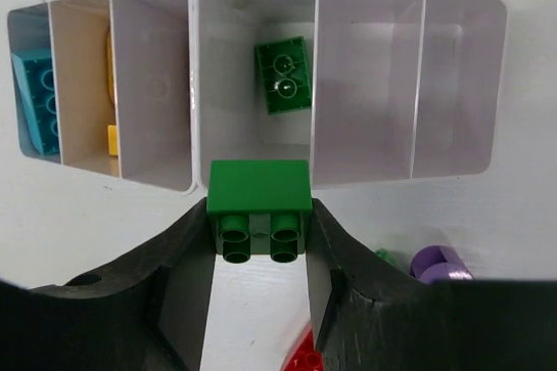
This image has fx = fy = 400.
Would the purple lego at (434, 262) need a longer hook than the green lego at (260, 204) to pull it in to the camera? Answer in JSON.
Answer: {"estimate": "yes"}
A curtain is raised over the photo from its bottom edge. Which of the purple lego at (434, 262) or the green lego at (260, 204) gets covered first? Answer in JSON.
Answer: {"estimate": "the purple lego"}
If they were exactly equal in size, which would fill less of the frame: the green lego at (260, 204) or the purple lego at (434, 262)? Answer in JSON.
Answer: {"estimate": "the purple lego"}
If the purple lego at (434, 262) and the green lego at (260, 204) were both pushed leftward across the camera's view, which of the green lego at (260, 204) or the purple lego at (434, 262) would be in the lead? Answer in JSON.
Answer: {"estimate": "the green lego"}
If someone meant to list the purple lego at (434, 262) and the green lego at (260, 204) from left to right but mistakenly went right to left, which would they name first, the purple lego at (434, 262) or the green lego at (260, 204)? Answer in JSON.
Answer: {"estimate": "the purple lego"}
